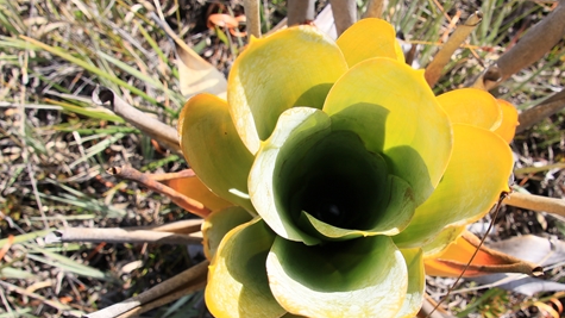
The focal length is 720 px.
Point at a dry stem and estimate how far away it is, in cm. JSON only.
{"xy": [119, 236], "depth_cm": 79.8}
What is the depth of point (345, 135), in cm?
74.5
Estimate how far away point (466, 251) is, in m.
0.763
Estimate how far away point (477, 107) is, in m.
0.699
